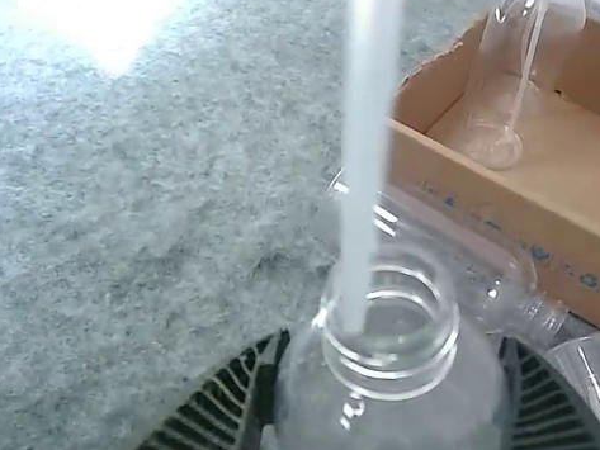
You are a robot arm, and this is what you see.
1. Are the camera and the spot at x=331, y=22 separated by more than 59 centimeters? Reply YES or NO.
NO.
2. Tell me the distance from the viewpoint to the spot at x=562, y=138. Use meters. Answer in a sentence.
The spot at x=562, y=138 has a depth from the camera of 0.335 meters.
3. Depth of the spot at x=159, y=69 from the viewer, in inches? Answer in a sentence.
From the lens, the spot at x=159, y=69 is about 14.5 inches away.
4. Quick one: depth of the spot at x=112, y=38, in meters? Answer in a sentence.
The distance between the lens and the spot at x=112, y=38 is 0.388 meters.
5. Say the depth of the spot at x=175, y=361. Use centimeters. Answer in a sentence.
In this image, the depth of the spot at x=175, y=361 is roughly 24.5 centimeters.
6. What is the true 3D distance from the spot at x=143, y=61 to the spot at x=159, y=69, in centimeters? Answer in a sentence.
The estimated distance from the spot at x=159, y=69 to the spot at x=143, y=61 is 1.3 centimeters.
